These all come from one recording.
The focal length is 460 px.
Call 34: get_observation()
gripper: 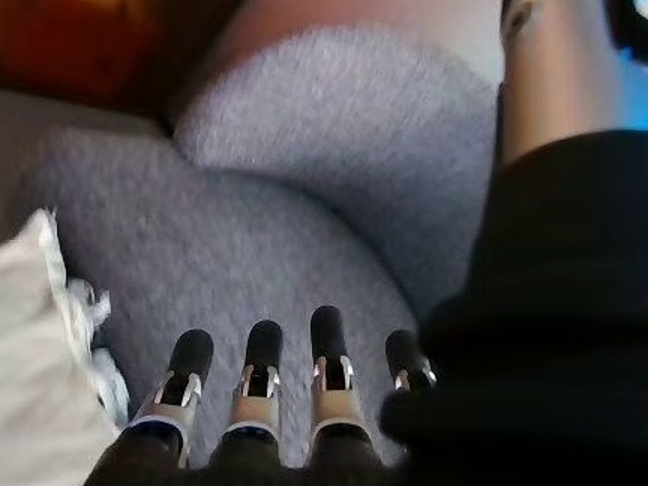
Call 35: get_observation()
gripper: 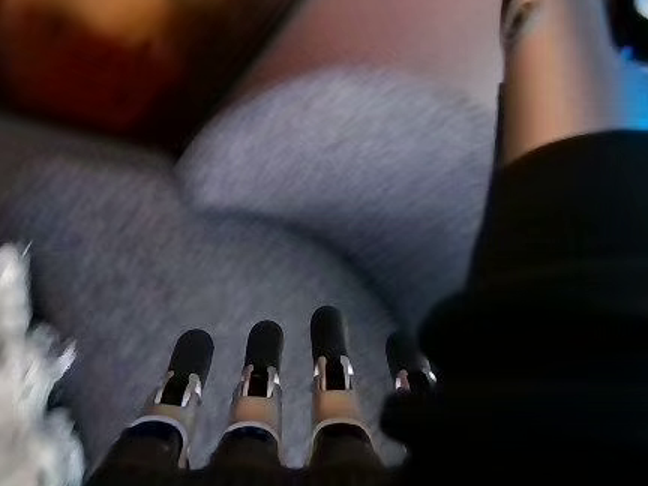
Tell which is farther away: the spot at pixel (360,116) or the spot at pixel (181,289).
The spot at pixel (360,116).

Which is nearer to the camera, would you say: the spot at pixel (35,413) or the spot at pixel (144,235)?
The spot at pixel (35,413).

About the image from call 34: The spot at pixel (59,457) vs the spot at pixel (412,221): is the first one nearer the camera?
Yes.

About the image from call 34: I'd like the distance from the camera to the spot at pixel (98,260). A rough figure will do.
402 mm.

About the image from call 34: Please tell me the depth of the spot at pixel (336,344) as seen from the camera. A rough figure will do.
131 mm.

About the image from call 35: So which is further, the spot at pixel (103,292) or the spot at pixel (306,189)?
The spot at pixel (306,189).

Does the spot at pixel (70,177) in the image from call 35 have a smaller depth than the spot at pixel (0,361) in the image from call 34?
No.

